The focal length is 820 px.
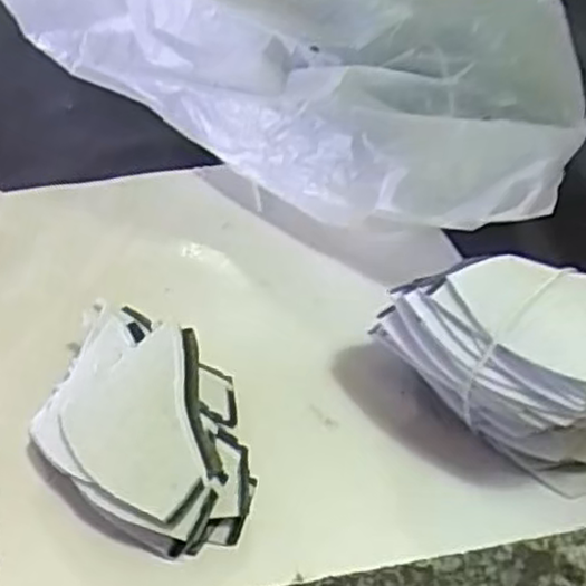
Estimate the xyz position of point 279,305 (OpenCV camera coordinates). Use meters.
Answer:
(-0.008, 0.007, 0.439)

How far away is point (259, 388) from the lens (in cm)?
39.3

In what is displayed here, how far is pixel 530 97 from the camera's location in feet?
1.458

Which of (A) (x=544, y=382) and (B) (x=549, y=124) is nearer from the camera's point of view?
(A) (x=544, y=382)

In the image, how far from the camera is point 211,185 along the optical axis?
20.33 inches

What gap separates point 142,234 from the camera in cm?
47.8

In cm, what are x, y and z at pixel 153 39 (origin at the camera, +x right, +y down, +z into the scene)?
(-9.4, -17.1, 55.0)

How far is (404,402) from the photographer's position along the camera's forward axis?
15.38 inches

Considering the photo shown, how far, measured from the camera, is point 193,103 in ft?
1.635

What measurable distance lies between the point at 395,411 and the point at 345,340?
4.6 cm

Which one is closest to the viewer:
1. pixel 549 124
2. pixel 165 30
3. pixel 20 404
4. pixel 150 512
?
pixel 150 512

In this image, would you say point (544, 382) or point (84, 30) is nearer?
point (544, 382)

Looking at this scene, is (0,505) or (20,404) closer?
(0,505)

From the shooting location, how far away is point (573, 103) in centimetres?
44.3

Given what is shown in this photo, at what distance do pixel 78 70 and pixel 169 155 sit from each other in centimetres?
11.7

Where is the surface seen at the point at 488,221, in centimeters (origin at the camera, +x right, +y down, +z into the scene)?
(8.8, -3.3, 38.9)

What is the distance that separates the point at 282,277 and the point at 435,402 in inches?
4.45

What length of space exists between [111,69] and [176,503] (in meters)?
0.347

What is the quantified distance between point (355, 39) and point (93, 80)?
0.693 feet

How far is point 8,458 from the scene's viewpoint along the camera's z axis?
35.6cm

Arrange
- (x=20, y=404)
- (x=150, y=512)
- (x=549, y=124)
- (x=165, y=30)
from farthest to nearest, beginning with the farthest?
(x=165, y=30), (x=549, y=124), (x=20, y=404), (x=150, y=512)

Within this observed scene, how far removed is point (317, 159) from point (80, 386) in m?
0.178

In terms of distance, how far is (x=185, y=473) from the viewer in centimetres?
32.2
